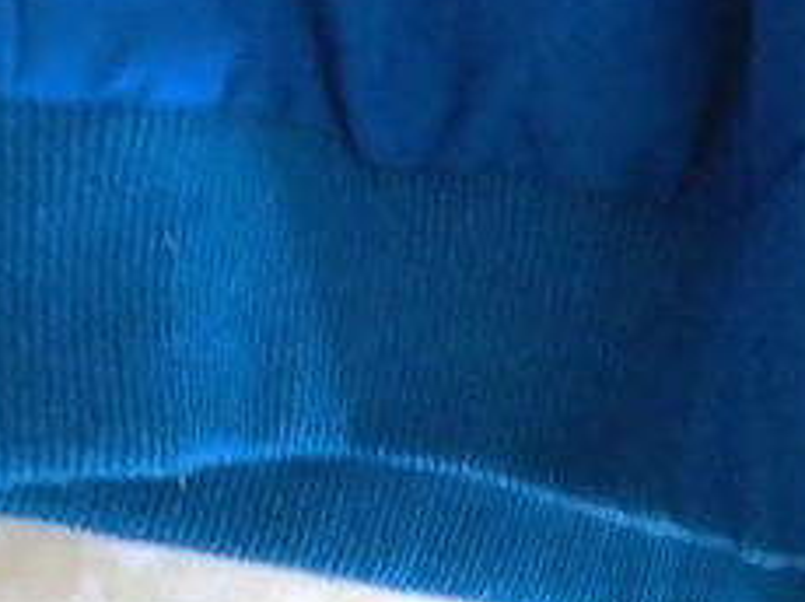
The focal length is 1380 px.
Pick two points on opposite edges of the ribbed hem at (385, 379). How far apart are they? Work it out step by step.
Real span ≈ 5.8 cm
Opposite edges: (352, 576), (421, 176)
Span in the image = sqrt((421 - 352)^2 + (576 - 176)^2) = 406 px
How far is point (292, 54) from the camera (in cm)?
17.6
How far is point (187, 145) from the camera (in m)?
0.167
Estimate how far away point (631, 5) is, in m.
0.182
